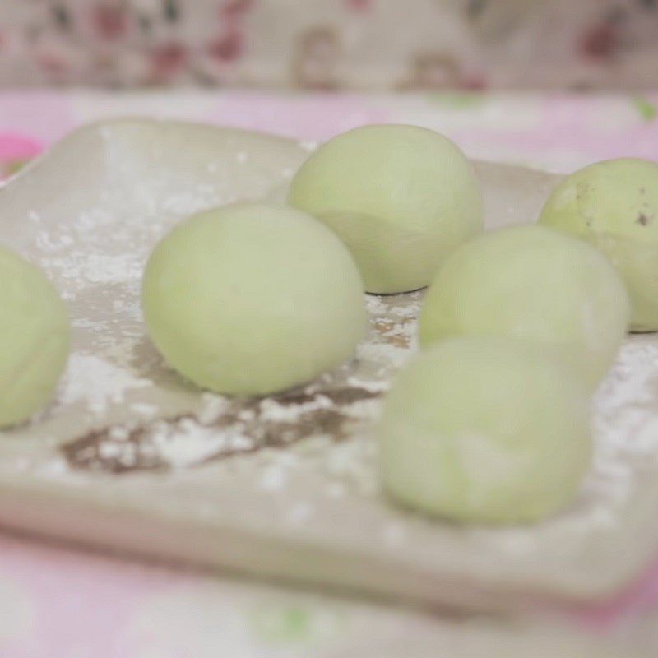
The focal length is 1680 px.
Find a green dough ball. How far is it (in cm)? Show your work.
Pixel: (252, 298)
Endpoints: (144, 292), (363, 305)
Size in the image = sqrt((363 - 144)**2 + (305 - 292)**2) = 219 px
True size ~ 4.4 cm
Distance from the camera = focal length * true size / size in the image = 1680 * 4.4 / 219 = 33.8 cm
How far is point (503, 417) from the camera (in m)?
0.29
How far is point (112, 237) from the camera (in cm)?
42.2
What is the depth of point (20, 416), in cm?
32.8
